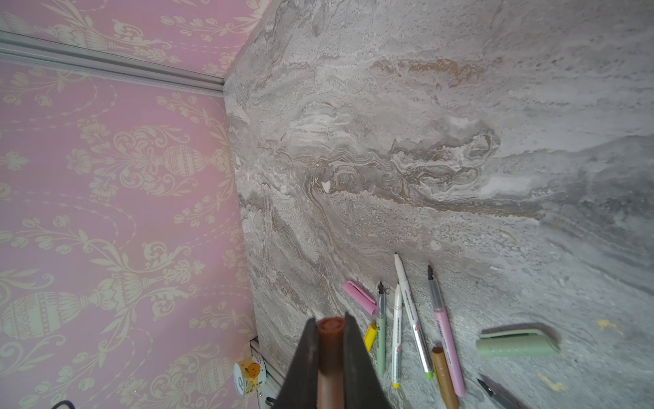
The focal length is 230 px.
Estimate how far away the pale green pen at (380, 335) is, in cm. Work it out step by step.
Real span ≈ 12.2 cm
Edge pixels: (380, 282), (381, 375)
Apparent span = √((381 - 380)² + (375 - 282)²) = 93 px
Distance from the camera = focal length × real span / apparent span = 230 × 12.2 / 93 = 30.2 cm
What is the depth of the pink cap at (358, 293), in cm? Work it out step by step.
Real span ≈ 5.4 cm
Edge pixels: (346, 282), (376, 310)
Apparent span = √((376 - 346)² + (310 - 282)²) = 41 px
Distance from the camera = focal length × real span / apparent span = 230 × 5.4 / 41 = 30.3 cm
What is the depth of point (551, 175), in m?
0.169
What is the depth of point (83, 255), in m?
0.490
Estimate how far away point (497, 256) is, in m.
0.200
